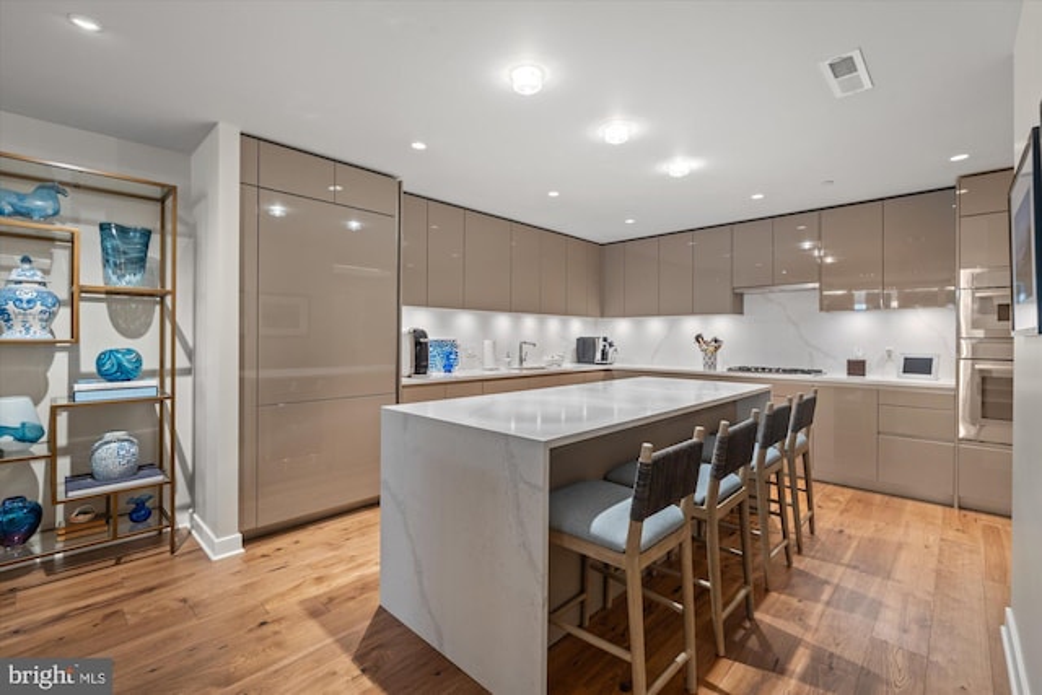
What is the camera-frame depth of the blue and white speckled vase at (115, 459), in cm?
268.4
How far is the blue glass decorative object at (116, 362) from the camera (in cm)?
276.4
